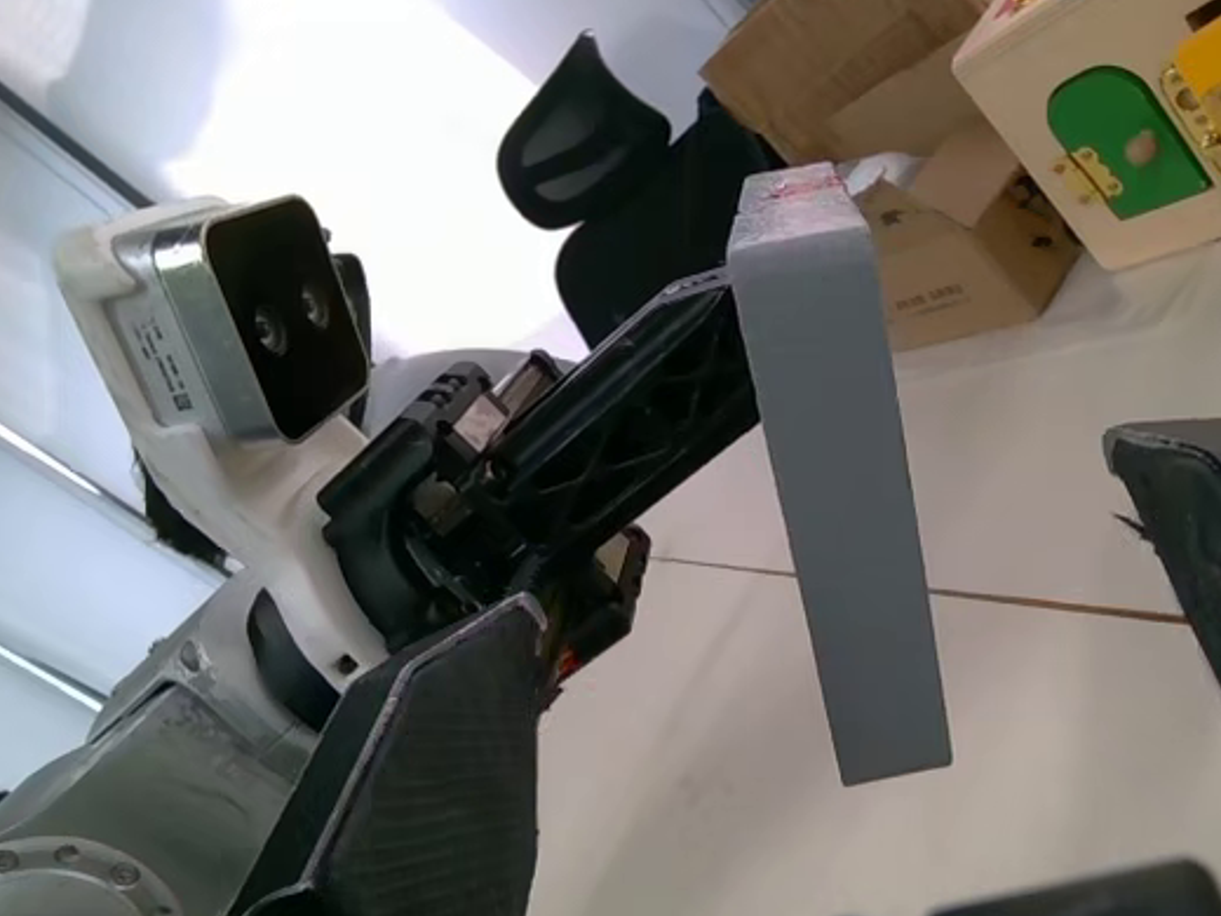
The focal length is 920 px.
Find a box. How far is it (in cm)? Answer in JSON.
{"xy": [977, 252], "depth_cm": 45.5}
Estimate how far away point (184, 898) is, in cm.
18.6
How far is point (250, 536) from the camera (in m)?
0.15
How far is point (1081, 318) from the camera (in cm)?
43.6
